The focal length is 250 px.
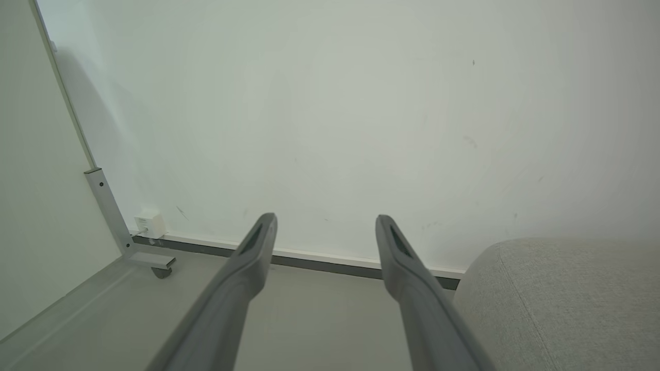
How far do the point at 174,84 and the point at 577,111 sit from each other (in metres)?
0.963

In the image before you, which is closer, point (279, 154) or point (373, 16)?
point (373, 16)

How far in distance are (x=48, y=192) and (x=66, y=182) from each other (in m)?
0.051

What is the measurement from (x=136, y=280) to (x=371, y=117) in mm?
925

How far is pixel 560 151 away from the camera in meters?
0.515

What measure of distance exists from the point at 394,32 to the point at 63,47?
99.3 centimetres

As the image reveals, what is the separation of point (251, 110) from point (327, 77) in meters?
0.222

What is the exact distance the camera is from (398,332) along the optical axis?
2.075 ft

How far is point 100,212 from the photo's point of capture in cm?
75.3

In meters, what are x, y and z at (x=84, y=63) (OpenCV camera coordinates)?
(-0.744, -0.439, 0.736)

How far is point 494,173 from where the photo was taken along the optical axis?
0.572 meters

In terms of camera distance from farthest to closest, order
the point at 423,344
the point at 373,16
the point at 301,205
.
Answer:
the point at 301,205 > the point at 373,16 > the point at 423,344

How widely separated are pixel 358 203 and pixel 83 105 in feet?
3.166

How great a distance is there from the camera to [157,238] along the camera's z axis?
93.8 centimetres

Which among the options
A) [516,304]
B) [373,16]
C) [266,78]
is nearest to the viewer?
[516,304]

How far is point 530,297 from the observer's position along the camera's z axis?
0.298m

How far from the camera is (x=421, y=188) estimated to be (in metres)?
0.635

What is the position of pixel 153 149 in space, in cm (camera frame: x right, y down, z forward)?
(-56.2, -18.3, 81.0)

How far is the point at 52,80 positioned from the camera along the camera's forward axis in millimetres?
610

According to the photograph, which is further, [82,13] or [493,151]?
[82,13]

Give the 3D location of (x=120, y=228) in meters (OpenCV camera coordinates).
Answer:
(-0.666, 0.073, 0.800)

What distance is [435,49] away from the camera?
49.9cm

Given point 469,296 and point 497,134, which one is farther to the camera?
point 497,134
